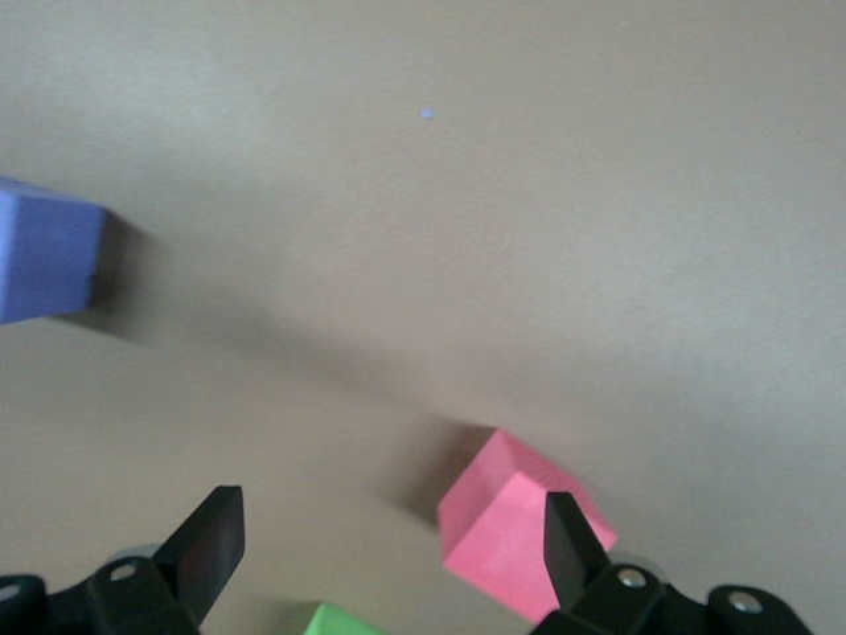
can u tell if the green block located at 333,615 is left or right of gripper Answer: left
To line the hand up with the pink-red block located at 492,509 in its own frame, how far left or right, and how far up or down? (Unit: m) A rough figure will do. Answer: 0.04 metres to the right; 0.03 metres down
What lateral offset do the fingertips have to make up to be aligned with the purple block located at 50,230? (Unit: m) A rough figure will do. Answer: 0.17 metres to the left
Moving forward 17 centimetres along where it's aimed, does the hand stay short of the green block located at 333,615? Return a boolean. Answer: false
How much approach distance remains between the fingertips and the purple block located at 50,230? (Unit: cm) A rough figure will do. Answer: approx. 9 centimetres
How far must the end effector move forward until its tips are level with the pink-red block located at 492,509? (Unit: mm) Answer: approx. 71 millimetres
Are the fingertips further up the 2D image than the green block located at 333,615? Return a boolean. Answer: true
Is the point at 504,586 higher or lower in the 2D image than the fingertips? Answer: lower
